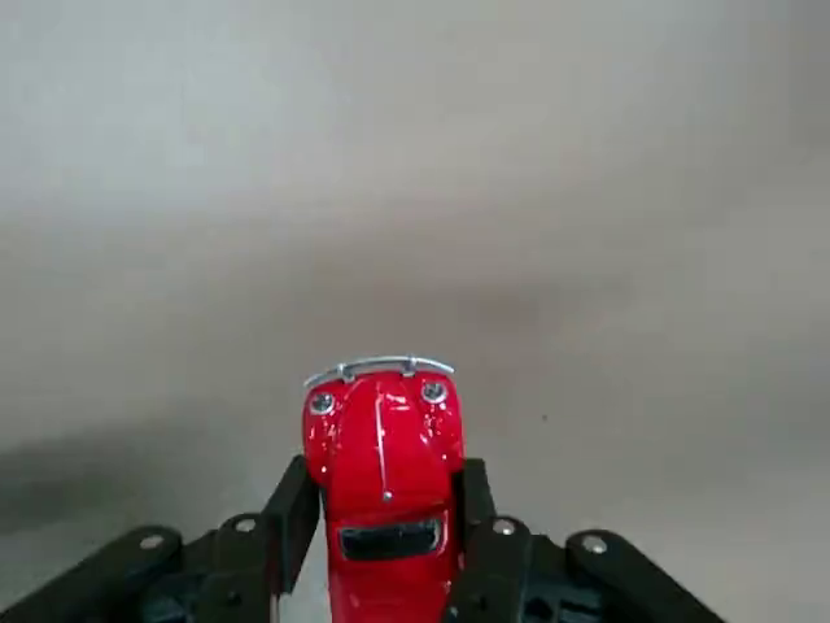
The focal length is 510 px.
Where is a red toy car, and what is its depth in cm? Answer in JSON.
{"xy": [381, 415], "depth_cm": 13.6}
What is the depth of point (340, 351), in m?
0.31
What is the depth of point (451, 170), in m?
0.29
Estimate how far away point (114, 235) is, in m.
0.27
